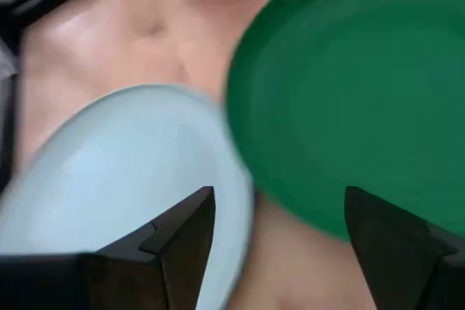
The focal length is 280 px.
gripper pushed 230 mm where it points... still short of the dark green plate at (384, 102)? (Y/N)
N.
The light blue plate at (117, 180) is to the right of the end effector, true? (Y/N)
N.
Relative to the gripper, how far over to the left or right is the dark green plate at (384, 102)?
Estimate: 8.7 cm right.
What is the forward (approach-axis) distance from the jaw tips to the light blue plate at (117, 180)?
Estimated 15.1 cm.
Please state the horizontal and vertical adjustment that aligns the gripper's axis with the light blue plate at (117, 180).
Go 14.6 cm left and 6.3 cm down.
